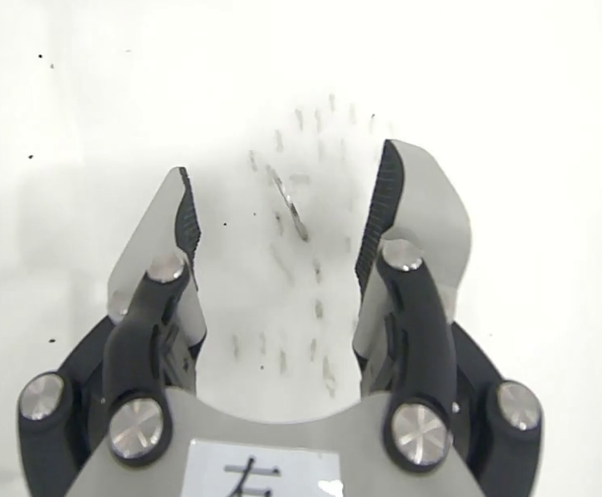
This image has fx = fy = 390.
**How far does the surface at [278, 365] lie from the point of view of this shot, in cm? Round it. Return JSON.**
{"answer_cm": 15}

**How far is the surface at [321, 392] located from the surface at [399, 248], in cm? Round it. Return JSON.**
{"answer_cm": 9}

**From the camera, how far is the surface at [538, 222], in cm? Round it. Return JSON.**
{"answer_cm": 17}

**How far into the scene is the small silver key at [289, 204], counting from the camera, in cm? Round it. Return JSON.**
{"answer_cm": 14}

**What's the range from the camera to the surface at [214, 342], in cm? Round it. Return JSON.**
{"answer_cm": 15}

